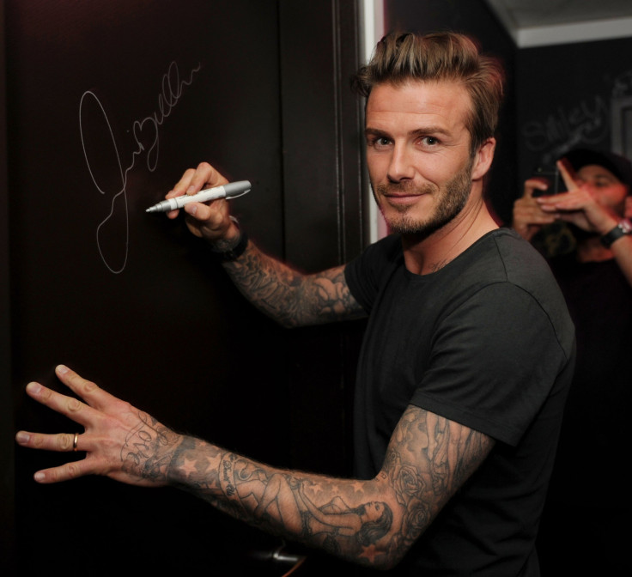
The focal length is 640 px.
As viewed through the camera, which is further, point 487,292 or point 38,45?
point 487,292

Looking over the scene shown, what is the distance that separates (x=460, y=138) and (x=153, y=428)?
66cm

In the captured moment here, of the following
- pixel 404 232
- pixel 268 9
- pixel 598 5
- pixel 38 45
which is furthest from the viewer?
pixel 598 5

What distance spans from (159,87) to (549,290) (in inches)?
26.8

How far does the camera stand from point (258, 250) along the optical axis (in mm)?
1352

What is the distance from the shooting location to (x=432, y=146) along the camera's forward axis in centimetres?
105

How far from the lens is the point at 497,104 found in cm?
115

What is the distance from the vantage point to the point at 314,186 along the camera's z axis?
58.2 inches

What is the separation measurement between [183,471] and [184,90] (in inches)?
25.0

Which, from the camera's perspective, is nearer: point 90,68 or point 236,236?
point 90,68

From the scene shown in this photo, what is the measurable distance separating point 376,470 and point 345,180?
683 mm

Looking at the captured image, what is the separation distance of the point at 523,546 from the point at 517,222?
1.37 m

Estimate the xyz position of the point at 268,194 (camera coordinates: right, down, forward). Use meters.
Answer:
(-0.11, -0.21, 1.43)

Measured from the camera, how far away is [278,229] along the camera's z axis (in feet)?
4.88

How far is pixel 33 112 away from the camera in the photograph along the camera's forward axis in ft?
2.47

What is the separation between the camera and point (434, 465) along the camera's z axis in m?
0.82

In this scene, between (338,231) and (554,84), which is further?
(554,84)

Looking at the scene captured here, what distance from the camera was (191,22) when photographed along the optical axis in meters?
1.11

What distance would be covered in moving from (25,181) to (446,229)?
0.65 meters

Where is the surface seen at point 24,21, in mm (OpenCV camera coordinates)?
(-336, -307, 734)

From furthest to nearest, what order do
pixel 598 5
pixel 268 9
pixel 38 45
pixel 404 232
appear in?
pixel 598 5
pixel 268 9
pixel 404 232
pixel 38 45

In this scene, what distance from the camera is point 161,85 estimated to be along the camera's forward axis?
1022mm

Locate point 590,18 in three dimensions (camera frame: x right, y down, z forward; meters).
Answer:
(1.33, -1.31, 3.08)
